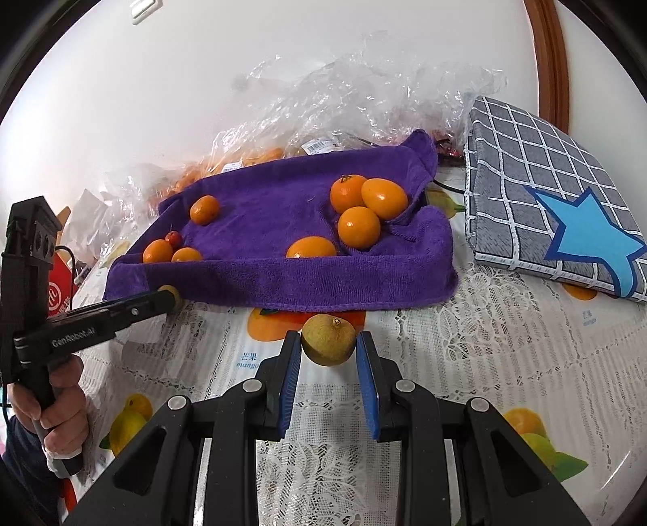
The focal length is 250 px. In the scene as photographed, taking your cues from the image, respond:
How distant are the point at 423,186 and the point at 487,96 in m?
0.277

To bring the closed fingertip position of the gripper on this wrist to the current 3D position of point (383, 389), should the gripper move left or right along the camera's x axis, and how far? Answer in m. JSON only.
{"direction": "right", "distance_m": 0.018}

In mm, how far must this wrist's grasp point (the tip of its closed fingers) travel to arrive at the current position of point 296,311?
46

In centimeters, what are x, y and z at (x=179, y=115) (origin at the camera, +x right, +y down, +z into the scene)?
(-32.8, -35.0, 39.0)

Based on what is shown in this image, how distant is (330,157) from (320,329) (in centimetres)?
25.2

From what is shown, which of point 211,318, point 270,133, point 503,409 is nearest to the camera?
point 503,409

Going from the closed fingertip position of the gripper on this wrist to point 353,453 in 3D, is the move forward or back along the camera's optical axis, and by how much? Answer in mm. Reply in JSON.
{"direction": "back", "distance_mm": 30}

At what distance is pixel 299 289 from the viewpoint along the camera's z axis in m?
0.157

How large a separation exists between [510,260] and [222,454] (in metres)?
0.190

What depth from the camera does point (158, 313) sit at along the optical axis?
6.48 inches

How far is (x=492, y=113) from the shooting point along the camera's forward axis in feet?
0.778

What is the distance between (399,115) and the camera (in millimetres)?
282

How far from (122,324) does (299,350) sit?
0.140 m

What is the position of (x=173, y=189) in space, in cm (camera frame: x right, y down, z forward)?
(-29.5, -16.2, 38.7)

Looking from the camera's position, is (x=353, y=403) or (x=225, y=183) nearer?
(x=353, y=403)

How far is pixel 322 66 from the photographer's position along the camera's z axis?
330mm

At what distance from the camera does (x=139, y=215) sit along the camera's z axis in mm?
350

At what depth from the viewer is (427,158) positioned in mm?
256

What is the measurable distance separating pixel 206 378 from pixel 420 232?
18.0 centimetres

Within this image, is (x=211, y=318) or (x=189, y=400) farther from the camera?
(x=211, y=318)

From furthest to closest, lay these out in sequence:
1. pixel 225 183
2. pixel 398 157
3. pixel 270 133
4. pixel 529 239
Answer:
pixel 270 133 → pixel 225 183 → pixel 398 157 → pixel 529 239

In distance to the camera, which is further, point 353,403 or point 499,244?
point 499,244

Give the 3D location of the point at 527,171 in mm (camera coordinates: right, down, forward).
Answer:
(224, -117, 196)

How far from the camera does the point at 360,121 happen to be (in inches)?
12.39

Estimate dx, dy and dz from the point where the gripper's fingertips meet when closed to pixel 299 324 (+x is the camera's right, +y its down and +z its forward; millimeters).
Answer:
(-20, -4, 32)

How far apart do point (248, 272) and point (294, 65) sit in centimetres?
41.4

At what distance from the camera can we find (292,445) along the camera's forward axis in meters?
0.107
